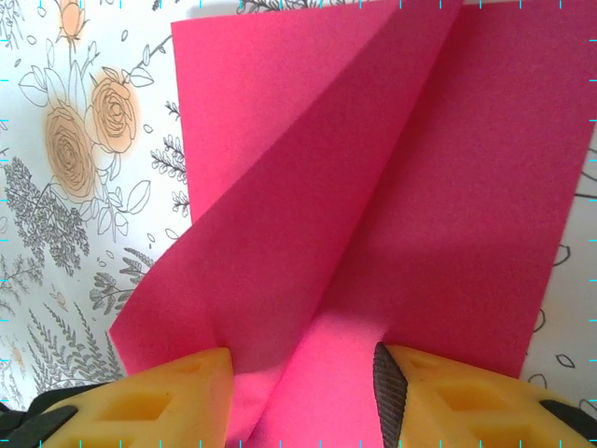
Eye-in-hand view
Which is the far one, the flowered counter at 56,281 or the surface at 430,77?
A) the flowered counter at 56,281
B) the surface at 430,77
A

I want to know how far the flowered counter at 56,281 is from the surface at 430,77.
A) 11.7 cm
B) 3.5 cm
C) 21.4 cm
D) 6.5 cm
C

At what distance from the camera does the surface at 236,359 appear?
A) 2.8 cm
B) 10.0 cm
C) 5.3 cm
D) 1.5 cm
B

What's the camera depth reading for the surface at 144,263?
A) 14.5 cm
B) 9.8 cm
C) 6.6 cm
A

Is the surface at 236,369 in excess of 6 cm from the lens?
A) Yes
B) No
A

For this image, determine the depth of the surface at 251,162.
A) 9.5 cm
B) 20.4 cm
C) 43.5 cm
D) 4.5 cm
A

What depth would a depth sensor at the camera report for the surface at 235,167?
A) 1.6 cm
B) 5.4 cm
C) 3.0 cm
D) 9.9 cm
D

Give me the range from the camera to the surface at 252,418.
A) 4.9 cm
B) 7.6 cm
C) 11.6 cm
C

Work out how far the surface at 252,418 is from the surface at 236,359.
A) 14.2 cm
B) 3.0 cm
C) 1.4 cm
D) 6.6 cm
B

